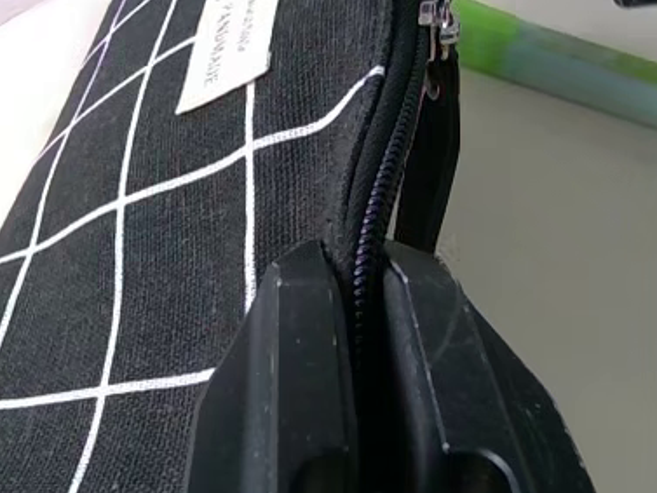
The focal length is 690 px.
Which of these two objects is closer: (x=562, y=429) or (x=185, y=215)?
(x=562, y=429)

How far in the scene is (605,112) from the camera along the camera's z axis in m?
0.238

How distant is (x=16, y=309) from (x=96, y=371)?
0.133ft

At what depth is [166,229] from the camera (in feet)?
0.448

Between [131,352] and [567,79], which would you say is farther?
[567,79]

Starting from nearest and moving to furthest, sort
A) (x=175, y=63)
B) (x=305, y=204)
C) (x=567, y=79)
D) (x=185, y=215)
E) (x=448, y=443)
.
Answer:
1. (x=448, y=443)
2. (x=305, y=204)
3. (x=185, y=215)
4. (x=175, y=63)
5. (x=567, y=79)

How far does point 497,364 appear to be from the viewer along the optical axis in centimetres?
6.9

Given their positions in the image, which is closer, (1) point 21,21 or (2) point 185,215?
(2) point 185,215

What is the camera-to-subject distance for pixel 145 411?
0.389 feet

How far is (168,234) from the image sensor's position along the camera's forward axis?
135 millimetres

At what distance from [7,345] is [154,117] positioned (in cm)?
6.2

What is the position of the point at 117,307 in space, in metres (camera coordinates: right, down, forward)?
(-0.042, 0.012, 0.136)

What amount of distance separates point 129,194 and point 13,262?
0.044 meters

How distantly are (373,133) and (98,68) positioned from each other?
14.3 cm

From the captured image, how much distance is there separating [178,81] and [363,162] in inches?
3.20

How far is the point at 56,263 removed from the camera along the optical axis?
0.518 ft

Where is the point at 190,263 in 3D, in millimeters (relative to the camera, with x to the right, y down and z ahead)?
(-26, 3, 127)

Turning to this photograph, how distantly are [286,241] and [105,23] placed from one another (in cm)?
16.9

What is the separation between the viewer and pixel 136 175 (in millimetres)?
154

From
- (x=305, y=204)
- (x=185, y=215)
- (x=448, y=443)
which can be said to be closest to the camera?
(x=448, y=443)

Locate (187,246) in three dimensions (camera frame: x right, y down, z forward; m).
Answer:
(-0.027, 0.000, 0.130)

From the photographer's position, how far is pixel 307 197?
10.8cm

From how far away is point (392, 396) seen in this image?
0.236 feet
